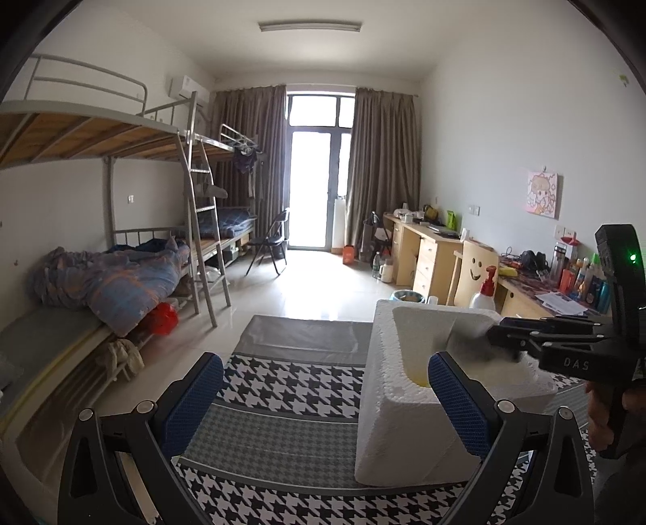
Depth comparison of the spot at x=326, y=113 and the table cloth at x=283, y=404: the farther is the spot at x=326, y=113.
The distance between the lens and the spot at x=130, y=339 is 1.24 m.
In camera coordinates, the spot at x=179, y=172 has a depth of 2.79 m.
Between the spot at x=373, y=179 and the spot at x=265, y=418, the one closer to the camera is the spot at x=265, y=418.
